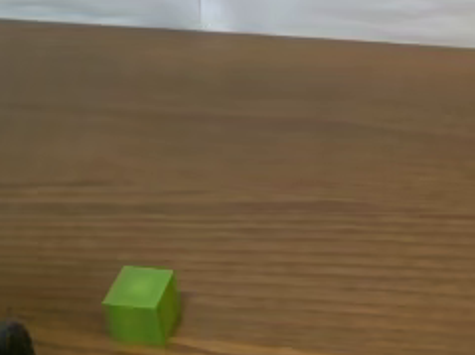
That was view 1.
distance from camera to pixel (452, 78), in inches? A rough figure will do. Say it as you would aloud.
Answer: Twenty-two inches.
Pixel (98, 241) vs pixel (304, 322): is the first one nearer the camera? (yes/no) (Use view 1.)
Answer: No.
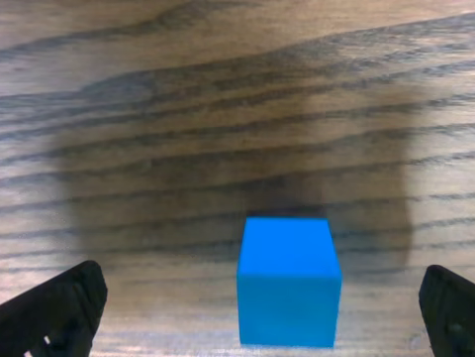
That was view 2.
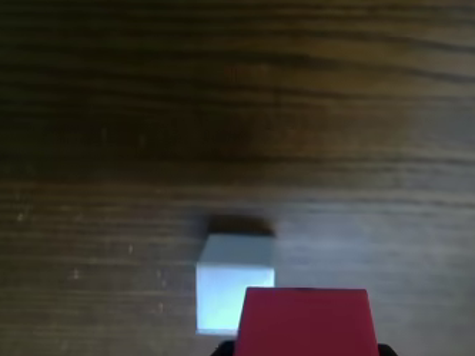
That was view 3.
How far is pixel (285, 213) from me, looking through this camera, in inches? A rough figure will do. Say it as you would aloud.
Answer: Seven inches.
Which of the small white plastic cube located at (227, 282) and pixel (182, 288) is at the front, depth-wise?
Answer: The small white plastic cube located at (227, 282).
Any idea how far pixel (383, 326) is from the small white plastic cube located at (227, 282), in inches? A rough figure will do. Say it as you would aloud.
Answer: Three inches.
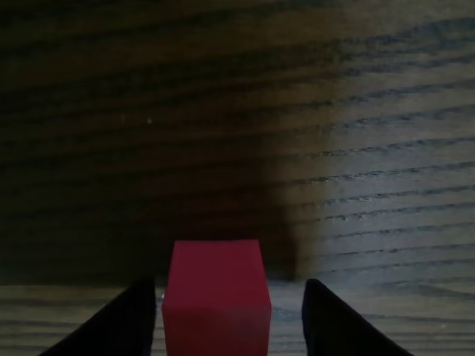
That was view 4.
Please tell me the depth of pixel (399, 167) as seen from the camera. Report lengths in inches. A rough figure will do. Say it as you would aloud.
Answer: Four inches.
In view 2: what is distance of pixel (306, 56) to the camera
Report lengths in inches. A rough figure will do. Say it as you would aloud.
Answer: Three inches.
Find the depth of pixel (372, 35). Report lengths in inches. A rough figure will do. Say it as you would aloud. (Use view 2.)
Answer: Three inches.
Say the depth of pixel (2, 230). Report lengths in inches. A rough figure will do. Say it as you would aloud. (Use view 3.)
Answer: Seven inches.
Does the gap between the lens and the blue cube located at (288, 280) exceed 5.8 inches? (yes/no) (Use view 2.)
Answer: No.
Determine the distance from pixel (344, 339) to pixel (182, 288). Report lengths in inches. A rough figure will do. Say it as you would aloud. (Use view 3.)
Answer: Four inches.
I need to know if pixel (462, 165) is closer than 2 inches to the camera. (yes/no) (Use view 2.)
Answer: No.
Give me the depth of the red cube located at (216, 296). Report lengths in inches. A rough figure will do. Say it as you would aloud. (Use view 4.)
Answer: Three inches.
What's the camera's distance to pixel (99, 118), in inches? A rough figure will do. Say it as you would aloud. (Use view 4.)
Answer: Three inches.
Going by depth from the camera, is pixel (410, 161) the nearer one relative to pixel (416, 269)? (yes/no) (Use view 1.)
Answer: No.
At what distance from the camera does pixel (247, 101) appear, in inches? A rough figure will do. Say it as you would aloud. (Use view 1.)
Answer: Twenty-one inches.
